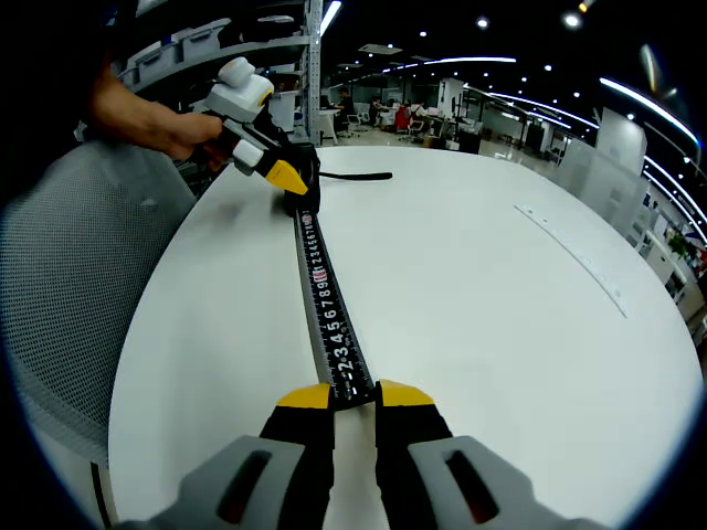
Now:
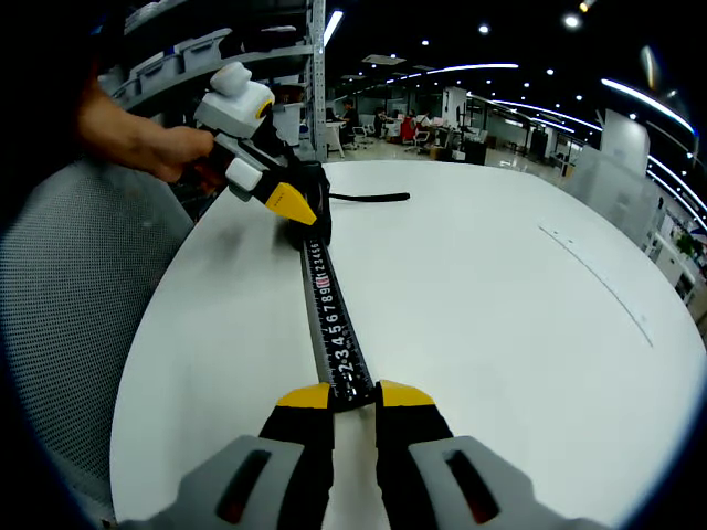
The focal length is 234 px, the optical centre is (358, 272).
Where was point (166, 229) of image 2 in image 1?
[170, 206]
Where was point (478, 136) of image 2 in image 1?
[473, 127]
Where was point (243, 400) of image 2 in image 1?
[241, 331]
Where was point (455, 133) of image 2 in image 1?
[450, 123]
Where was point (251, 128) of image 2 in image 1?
[253, 114]
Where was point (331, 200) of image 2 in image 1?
[323, 178]
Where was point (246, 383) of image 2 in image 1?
[245, 318]
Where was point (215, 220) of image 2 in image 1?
[218, 193]
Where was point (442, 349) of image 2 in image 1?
[412, 292]
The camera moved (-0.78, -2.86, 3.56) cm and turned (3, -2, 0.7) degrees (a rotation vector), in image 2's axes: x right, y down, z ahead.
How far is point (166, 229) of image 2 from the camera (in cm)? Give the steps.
Same point in image 1: (170, 206)
Lens distortion: too large to triangulate
Depth ≈ 25.6 cm
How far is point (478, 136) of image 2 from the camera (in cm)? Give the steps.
Same point in image 1: (473, 127)
Lens distortion: too large to triangulate
Depth ≈ 406.0 cm
